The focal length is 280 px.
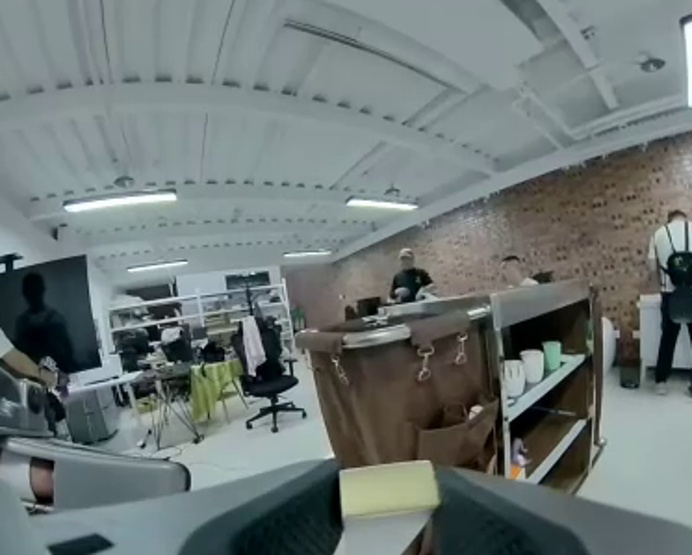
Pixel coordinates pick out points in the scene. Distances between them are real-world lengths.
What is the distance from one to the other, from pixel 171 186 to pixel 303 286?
104.34 inches

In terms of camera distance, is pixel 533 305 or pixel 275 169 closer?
pixel 533 305

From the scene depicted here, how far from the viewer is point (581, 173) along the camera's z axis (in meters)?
2.512

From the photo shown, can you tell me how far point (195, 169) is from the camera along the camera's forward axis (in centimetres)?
310.8

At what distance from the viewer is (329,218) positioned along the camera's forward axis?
5111mm

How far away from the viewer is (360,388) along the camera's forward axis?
455mm

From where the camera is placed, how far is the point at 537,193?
303.8cm

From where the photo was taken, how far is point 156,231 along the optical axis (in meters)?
4.348

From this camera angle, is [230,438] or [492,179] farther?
[492,179]

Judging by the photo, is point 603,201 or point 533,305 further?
point 603,201

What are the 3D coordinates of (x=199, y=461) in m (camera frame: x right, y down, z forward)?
(-1.333, 1.522, 2.001)

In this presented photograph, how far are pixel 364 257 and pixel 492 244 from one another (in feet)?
7.869

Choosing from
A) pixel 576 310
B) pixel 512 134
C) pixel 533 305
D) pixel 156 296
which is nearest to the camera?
pixel 533 305

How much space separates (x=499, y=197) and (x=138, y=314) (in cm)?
618.9

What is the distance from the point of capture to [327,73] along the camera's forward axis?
2010 mm

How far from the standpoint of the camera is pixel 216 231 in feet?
15.045

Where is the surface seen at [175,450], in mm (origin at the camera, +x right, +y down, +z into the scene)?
(-1749, 1607, 2259)

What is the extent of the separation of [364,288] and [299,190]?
83.24 inches

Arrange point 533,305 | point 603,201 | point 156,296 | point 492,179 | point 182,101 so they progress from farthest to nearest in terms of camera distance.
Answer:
point 156,296, point 492,179, point 603,201, point 182,101, point 533,305

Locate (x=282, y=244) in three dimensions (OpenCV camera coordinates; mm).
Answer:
(-1164, -625, 5228)

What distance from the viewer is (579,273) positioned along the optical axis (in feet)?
8.403

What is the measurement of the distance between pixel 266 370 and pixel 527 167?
407.2cm

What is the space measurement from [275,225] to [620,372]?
5.201m
